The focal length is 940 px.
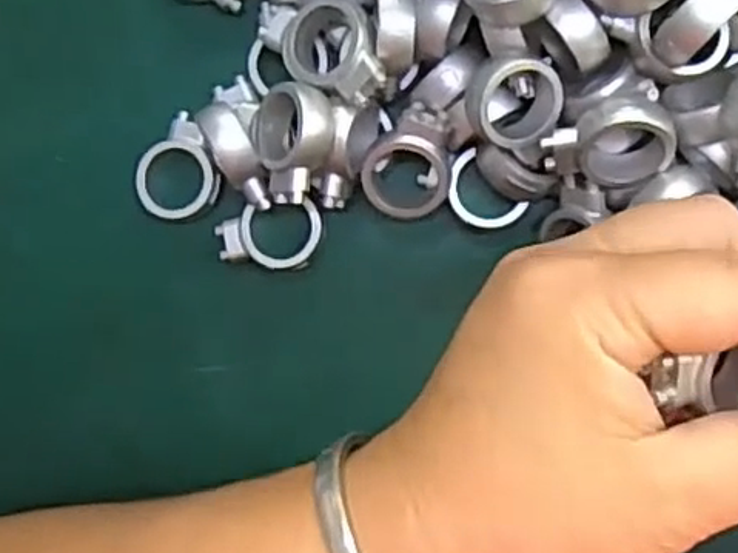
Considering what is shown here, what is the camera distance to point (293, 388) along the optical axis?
29.9 centimetres

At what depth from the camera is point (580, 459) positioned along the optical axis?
0.186 meters

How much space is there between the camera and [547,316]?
188 millimetres

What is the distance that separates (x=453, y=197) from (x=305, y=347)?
67 millimetres

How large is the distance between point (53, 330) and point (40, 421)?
1.17 inches

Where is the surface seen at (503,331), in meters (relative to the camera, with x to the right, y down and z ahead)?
(0.027, 0.011, 0.193)

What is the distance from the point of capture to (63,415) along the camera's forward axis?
12.27 inches

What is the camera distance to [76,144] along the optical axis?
0.310 meters

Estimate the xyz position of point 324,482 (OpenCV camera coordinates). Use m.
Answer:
(-0.010, 0.046, 0.215)

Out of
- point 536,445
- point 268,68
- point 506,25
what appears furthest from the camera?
point 268,68

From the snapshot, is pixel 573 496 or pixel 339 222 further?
pixel 339 222

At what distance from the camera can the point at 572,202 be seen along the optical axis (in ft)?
0.870

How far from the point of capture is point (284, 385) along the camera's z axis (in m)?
0.300

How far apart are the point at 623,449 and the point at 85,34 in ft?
0.725

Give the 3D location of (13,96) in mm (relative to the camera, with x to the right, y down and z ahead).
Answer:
(-121, -61, 314)

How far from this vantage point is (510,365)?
0.190 m

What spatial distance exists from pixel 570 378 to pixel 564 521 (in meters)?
0.029

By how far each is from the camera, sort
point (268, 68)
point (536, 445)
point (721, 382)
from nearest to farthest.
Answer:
point (536, 445) → point (721, 382) → point (268, 68)

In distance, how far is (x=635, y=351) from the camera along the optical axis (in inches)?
7.34

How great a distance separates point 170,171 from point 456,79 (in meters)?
0.096

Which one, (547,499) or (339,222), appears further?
(339,222)

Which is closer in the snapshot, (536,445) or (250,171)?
(536,445)

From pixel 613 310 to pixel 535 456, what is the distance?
33mm
